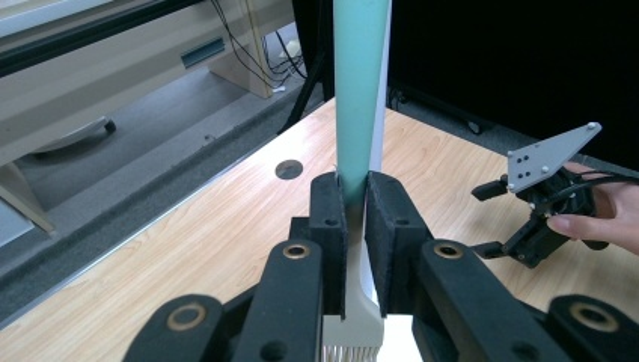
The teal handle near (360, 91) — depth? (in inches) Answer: ~3.2 in
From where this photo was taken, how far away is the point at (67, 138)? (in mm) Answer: ~1524 mm
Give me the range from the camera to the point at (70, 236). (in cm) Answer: ~126.0 cm
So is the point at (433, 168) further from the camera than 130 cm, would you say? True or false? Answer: false
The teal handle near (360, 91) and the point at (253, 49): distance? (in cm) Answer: ~164.8 cm
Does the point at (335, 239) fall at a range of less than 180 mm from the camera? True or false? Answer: true
